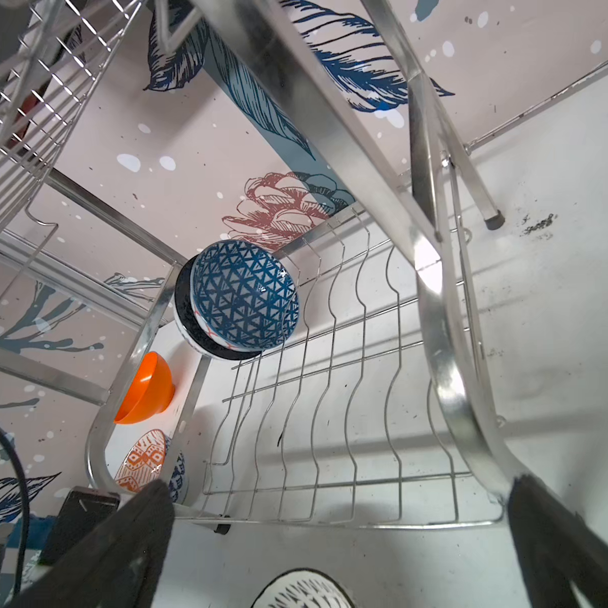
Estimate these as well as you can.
Query: if the hand moves 30 centimetres straight ahead, does it still fall short of the dish rack at (401,457)
Result: no
Query: distance from camera to the blue-floral bowl at (242,286) (cm)? A rough figure will do.
Result: 39 centimetres
Query: Would the gripper have to move left or right to meet the blue-floral bowl at (242,286)?
Result: left
